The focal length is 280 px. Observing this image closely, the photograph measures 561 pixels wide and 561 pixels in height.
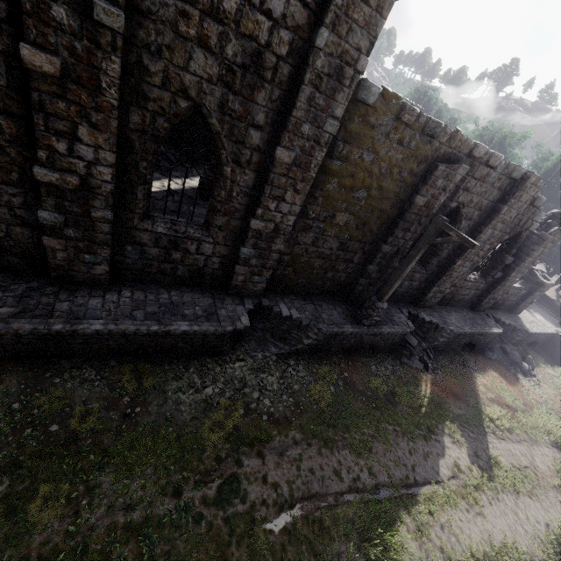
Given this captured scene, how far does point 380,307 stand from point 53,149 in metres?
10.2

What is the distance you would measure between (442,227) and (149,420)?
31.9 ft

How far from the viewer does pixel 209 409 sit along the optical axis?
7340 millimetres

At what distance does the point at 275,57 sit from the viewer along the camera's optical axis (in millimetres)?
5895

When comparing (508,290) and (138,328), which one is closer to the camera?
(138,328)

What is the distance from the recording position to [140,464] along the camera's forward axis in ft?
18.0

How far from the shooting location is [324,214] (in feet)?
29.6

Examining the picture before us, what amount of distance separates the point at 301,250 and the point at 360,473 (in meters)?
6.79

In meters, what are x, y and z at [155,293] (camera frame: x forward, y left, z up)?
(8.34, 3.71, -0.38)

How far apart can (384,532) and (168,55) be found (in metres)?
11.0

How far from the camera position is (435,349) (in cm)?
1421

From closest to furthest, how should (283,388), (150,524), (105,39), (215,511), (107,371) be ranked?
(105,39)
(150,524)
(215,511)
(107,371)
(283,388)

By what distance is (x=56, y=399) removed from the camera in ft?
19.9

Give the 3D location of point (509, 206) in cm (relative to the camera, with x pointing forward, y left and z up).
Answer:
(1128, -922, 298)

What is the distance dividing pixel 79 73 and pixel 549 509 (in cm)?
1726

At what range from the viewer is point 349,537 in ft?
20.7

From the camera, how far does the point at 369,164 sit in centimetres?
835

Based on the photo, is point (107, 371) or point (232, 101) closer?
point (232, 101)

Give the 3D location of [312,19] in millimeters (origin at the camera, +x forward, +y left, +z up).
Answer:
(5703, -651, 5302)

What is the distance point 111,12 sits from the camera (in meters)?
4.48

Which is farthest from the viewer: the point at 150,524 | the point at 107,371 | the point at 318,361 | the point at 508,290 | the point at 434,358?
the point at 508,290

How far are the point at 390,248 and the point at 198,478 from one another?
365 inches
